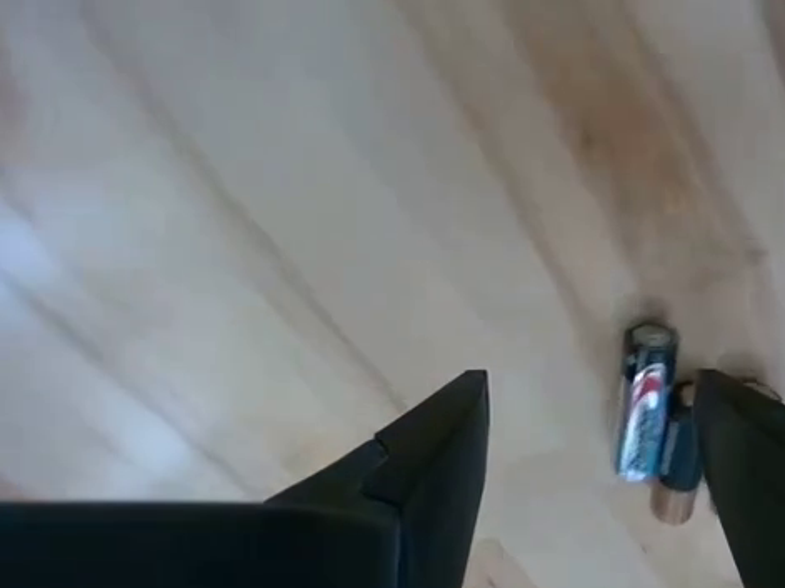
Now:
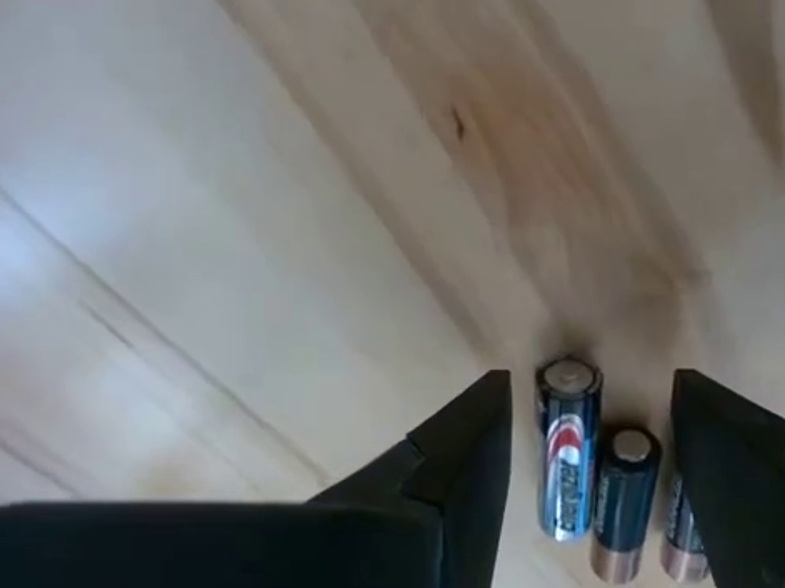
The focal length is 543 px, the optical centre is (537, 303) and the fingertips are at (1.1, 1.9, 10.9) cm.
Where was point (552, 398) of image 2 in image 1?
[641, 350]
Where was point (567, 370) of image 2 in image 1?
[651, 330]
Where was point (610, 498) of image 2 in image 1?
[678, 443]
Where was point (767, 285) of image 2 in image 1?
out of view
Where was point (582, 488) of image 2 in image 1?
[657, 432]
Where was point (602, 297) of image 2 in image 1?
[682, 271]
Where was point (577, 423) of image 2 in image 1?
[661, 372]
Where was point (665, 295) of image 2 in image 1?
[731, 270]
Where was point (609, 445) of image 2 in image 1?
[678, 397]
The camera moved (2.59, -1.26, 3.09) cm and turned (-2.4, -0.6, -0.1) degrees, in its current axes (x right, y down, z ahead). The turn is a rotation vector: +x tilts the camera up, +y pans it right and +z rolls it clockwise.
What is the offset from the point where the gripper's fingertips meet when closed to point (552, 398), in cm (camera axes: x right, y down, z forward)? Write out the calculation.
In image 1: (641, 350)
Lens distortion: small
Without the rotation = (641, 350) rotated by (2.4, 0.6, 0.1) degrees = (647, 327)
Shift in x = 647 - 552 = 95 px
Pixels from centre = 647 - 537 = 110 px
Depth = (focal length · move right - pixels from centre · move ahead) / shift = (543 · 2.59 - 110 · 3.09) / 95 = (1406.37 - 339.9) / 95 = 1066.47 / 95 = 11.2 cm
Right of the camera = (x - centre x) · depth / focal length = (552 - 537) · 11.2 / 543 = 0.3 cm
Down from the camera = (y - centre y) · depth / focal length = (398 - 303) · 11.2 / 543 = 2.0 cm
Offset = (right, down, depth) - fingertips = (0.3, 2.0, 11.2) - (1.1, 1.9, 10.9) = (-0.8, 0.1, 0.3) cm
Between the fingers? yes
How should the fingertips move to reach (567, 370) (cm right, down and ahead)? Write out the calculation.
In image 1: (651, 330)
Lens distortion: small
Without the rotation = (651, 330) rotated by (2.4, 0.6, 0.1) degrees = (657, 307)
Shift in x = 657 - 567 = 90 px
Pixels from centre = 657 - 537 = 120 px
Depth = (focal length · move right - pixels from centre · move ahead) / shift = (543 · 2.59 - 120 · 3.09) / 90 = (1406.37 - 370.8) / 90 = 1035.57 / 90 = 11.5 cm
Right of the camera = (x - centre x) · depth / focal length = (567 - 537) · 11.5 / 543 = 0.6 cm
Down from the camera = (y - centre y) · depth / focal length = (370 - 303) · 11.5 / 543 = 1.4 cm
Offset = (right, down, depth) - fingertips = (0.6, 1.4, 11.5) - (1.1, 1.9, 10.9) = (-0.5, -0.5, 0.6) cm
Between the fingers? maybe
